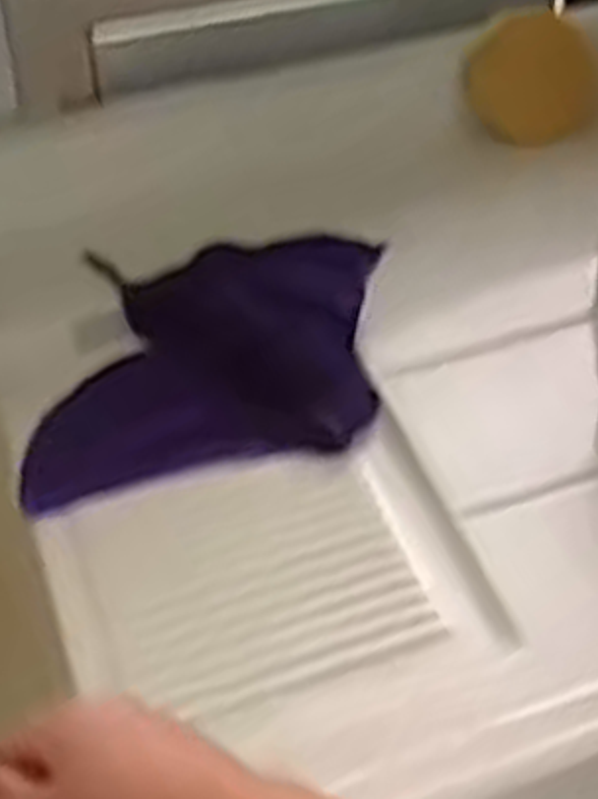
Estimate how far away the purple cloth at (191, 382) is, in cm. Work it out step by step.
Opposite edges: (21, 471), (378, 395)
Real size: about 23.9 cm
Size in the image = sqrt((378 - 21)^2 + (471 - 395)^2) = 365 px
Focal length: about 1490 px
Depth = focal length * real size / size in the image = 1490 * 23.9 / 365 = 97.6 cm
